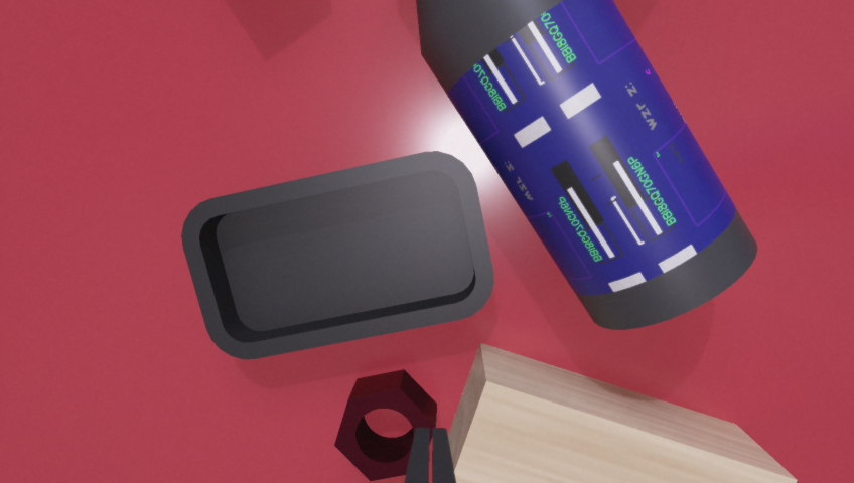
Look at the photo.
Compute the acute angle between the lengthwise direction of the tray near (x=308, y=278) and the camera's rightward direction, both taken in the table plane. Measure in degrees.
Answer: About 12°
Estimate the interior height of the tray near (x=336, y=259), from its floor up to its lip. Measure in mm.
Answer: About 15 millimetres
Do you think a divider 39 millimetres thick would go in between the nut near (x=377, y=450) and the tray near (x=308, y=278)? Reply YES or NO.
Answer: NO
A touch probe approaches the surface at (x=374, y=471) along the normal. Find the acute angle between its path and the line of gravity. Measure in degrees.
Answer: About 0°
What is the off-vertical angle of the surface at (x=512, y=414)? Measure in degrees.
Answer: About 90°
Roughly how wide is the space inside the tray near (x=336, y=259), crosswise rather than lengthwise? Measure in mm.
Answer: About 53 millimetres
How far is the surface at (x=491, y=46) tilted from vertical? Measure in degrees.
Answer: About 62°
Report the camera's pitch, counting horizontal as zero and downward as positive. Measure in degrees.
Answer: About 81°
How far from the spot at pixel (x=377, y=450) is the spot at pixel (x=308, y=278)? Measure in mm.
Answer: About 82 millimetres
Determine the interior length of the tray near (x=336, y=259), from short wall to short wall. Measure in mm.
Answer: About 105 millimetres
